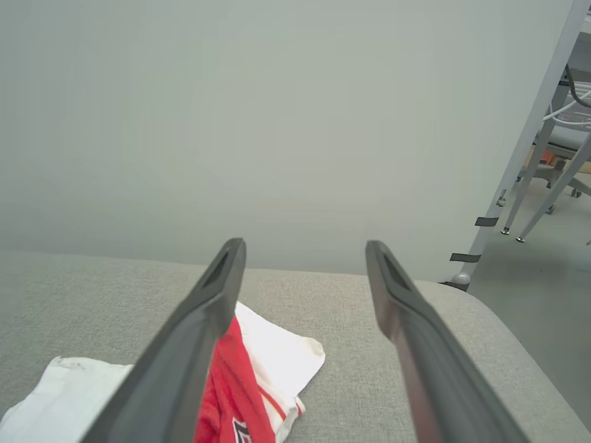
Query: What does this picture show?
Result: A gripper's two fingers reach over a grey surface where red and white fabric lies, with a plain pale panel behind and metal legs on a floor at the right.
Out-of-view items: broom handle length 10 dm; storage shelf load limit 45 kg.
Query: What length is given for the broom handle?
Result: The broom handle's length is given as 10 dm.
Query: What is the true 3D distance from pixel (205,58) to the point at (237,394)? Answer in centimeters.
Result: 48.5 cm.
Query: From the camera, how far is pixel (89,371)? Answer in centimeters.
Result: 26.4 cm.
Query: Next: the point at (237,394) or pixel (231,121), which is closer to the camera?
Result: The point at (237,394).
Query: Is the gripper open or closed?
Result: The gripper is open.
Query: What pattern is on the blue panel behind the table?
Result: The panel is not blue but a pale grey-white, and it has no pattern.
